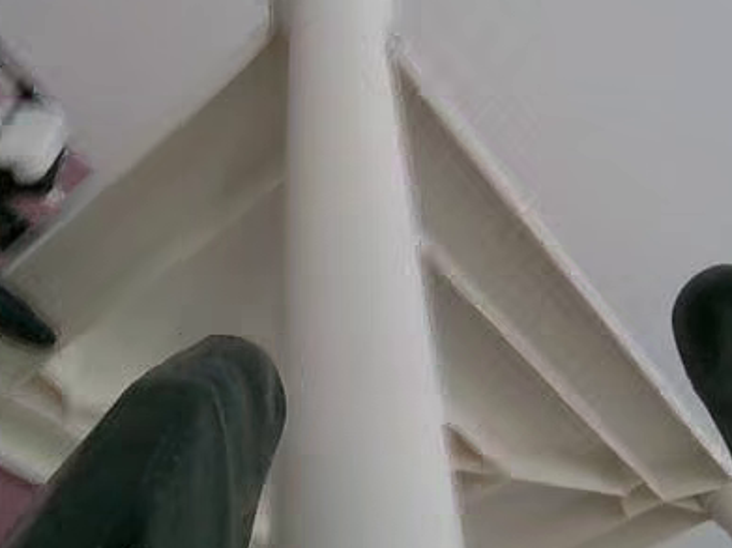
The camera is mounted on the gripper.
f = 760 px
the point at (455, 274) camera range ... 35cm.
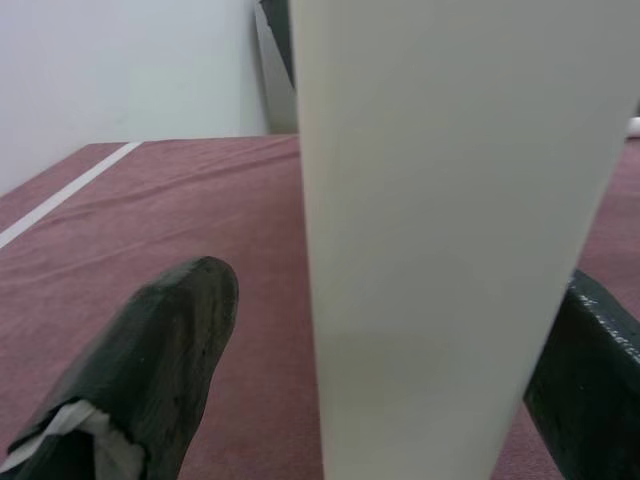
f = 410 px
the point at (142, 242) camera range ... 40cm.
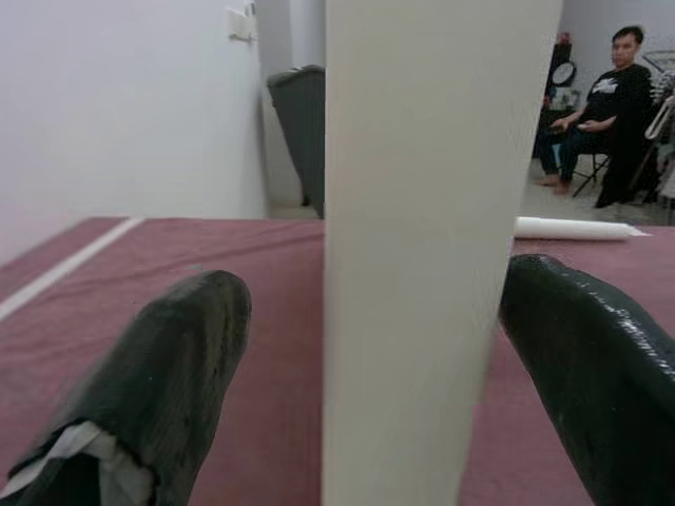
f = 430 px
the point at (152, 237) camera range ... 65cm.
